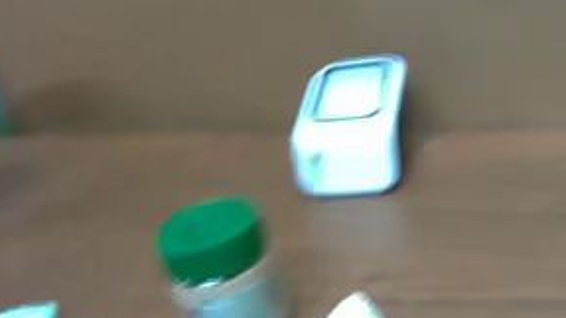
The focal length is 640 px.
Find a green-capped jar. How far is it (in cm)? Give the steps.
Pixel: (231, 301)
Edges: (171, 296), (273, 263)
Apparent size = √((273 - 171)² + (296 - 263)²) = 107 px
Actual size ≈ 6.3 cm
Depth = focal length × actual size / apparent size = 640 × 6.3 / 107 = 37.7 cm
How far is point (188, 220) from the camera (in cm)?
39.7
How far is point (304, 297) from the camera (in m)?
0.448
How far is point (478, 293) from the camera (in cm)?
41.4
